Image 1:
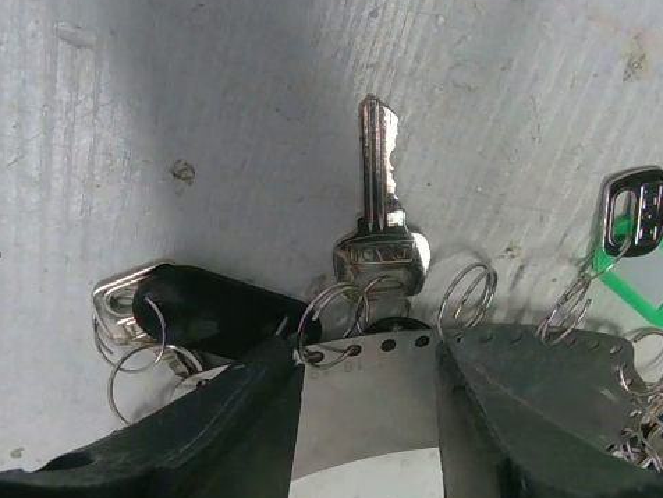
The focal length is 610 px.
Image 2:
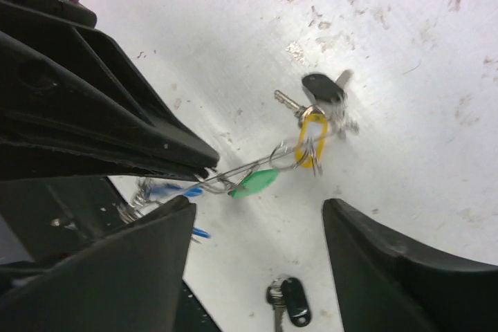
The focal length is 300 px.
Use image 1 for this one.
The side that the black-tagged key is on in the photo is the left.
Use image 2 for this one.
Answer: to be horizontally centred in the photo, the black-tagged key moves left.
